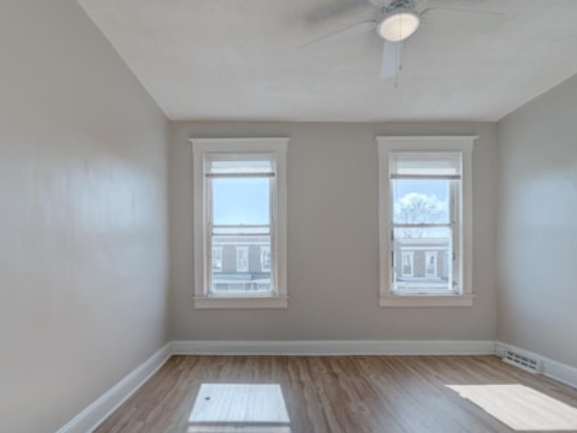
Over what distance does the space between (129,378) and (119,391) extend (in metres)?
0.20

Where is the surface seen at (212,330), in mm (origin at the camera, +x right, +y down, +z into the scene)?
(-876, 1320, 4139)

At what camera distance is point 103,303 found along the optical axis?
97.1 inches

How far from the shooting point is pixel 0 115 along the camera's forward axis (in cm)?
161

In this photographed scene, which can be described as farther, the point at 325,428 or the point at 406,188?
the point at 406,188

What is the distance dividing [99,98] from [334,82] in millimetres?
1954

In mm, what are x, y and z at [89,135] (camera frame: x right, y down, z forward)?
(-1283, -508, 2427)

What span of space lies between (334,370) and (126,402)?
6.32ft

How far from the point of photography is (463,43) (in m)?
2.96

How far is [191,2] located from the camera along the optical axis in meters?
2.39

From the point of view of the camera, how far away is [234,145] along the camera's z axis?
436 centimetres

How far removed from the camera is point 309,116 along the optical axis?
4344mm

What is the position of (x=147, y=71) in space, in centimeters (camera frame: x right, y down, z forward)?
(-118, -118, 324)

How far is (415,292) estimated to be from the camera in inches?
171

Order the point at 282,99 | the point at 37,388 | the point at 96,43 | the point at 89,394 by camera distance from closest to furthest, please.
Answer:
the point at 37,388, the point at 89,394, the point at 96,43, the point at 282,99

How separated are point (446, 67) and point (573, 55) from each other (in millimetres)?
931

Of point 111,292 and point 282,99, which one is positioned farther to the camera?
point 282,99

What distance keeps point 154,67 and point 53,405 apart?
2580mm

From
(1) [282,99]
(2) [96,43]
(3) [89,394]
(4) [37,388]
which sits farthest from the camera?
(1) [282,99]

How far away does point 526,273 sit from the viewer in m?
3.90

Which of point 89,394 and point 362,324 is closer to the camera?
point 89,394

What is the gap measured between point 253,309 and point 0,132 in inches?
121

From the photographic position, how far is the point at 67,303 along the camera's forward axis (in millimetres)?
2014
